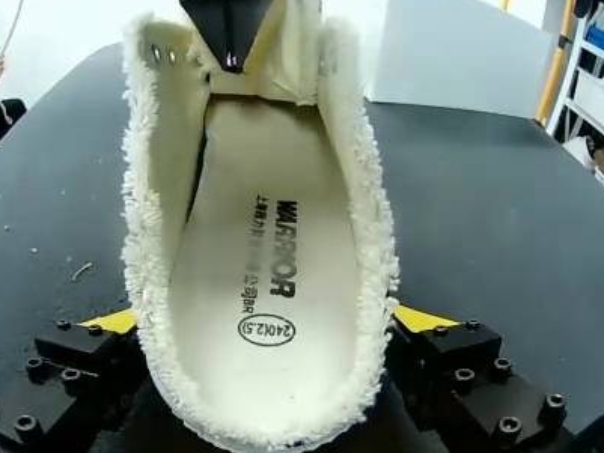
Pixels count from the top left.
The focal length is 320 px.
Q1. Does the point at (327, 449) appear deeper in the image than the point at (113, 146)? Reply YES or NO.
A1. NO.

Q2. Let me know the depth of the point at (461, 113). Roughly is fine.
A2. 13 in.

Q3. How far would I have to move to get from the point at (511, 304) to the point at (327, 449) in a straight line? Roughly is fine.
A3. 5 in.

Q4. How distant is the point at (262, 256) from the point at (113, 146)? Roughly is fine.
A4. 6 in.

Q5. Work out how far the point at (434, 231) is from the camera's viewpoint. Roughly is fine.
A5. 7 in.

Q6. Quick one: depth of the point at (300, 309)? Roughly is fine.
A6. 4 in.

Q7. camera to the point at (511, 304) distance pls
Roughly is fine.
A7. 5 in.

